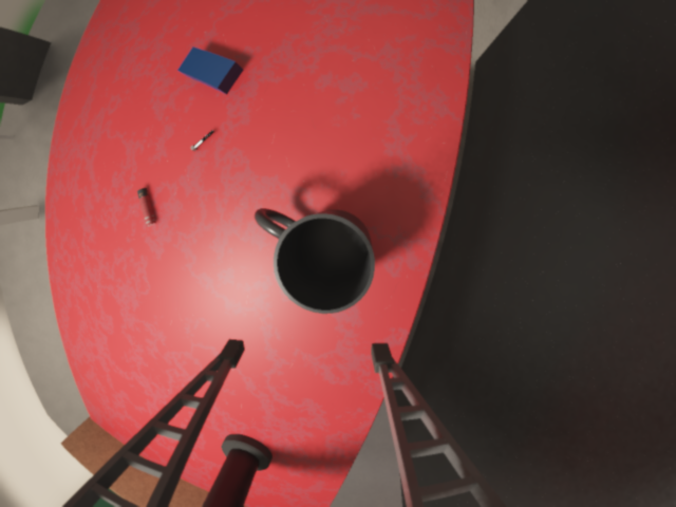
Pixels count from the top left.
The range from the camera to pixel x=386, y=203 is 25.9 cm.
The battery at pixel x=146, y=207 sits 27.3 cm from the camera.
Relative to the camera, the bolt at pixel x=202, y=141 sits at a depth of 25.7 cm.
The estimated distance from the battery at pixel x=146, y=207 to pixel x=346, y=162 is 25.3 cm.
